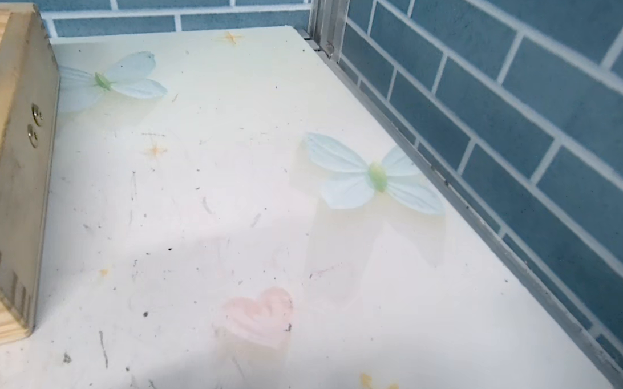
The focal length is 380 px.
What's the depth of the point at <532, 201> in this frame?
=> About 30.4 cm.
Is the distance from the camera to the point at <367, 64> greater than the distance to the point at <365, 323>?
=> Yes.
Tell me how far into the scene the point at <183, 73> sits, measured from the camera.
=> About 36.0 cm.
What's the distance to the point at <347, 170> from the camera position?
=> About 29.4 cm.
